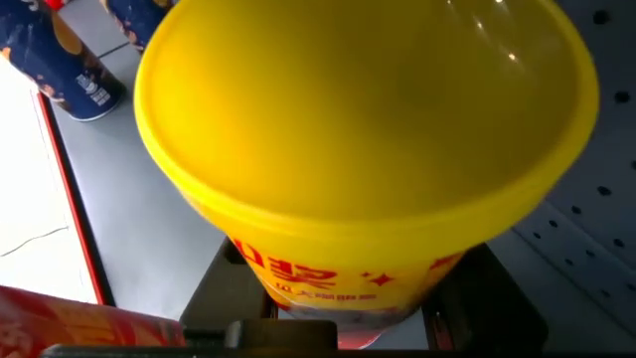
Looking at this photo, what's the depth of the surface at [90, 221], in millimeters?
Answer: 301 mm
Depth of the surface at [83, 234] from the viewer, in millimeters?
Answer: 297 mm
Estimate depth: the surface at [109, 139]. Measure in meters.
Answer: 0.350 m
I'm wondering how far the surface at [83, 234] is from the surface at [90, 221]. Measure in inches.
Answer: 0.5 in
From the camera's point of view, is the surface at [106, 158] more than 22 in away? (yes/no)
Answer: no
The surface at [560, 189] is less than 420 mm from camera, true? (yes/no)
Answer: yes
